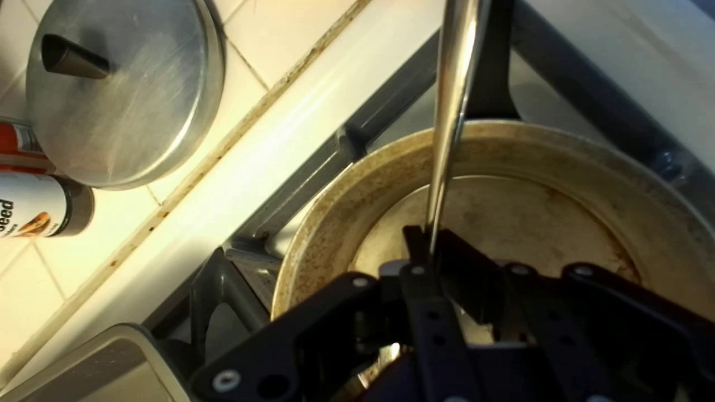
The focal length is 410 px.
Q: How far is point 499,112 from where the picture was taken in cm? Digits only.
A: 15.9
Q: Camera-to-point 367,76 range in cm? Digits only.
A: 25.0
Q: What's the 3D distance point 10,144 to point 652,97 in cm? Digits only.
A: 39.9
